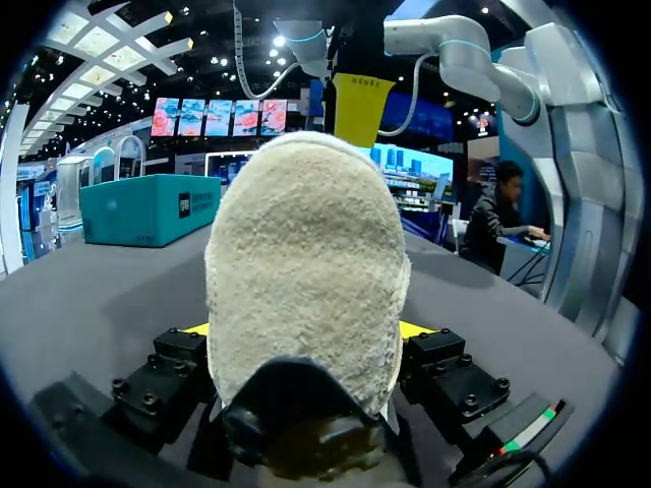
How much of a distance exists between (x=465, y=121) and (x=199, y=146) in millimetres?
5748

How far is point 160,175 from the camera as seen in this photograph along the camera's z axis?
300 millimetres

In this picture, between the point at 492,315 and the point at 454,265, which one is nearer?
the point at 492,315

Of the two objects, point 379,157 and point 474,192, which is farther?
point 474,192

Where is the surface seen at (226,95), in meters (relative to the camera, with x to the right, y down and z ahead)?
(-2.183, -3.493, 3.836)

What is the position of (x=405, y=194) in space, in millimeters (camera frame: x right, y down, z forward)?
(1059, -599, 2454)

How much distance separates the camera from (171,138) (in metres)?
3.755

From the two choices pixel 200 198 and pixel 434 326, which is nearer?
pixel 434 326

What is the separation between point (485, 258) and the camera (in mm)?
1105

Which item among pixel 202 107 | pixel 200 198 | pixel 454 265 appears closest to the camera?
pixel 454 265

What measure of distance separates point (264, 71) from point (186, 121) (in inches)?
83.38

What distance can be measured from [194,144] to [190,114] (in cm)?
79.2

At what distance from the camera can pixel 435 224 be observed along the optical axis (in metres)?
2.438

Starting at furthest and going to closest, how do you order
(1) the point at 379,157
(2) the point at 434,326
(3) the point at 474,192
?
(3) the point at 474,192
(1) the point at 379,157
(2) the point at 434,326

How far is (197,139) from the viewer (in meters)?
4.033

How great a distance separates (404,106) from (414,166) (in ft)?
2.807

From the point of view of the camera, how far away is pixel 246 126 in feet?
13.964

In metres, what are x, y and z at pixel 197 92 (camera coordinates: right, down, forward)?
(-2.736, -3.420, 3.379)

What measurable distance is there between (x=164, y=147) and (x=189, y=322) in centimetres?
562.9

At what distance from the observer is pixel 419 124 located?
2.366 meters

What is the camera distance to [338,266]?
5.4cm

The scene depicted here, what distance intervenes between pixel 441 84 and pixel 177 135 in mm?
5517

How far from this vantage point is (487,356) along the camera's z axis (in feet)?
0.377
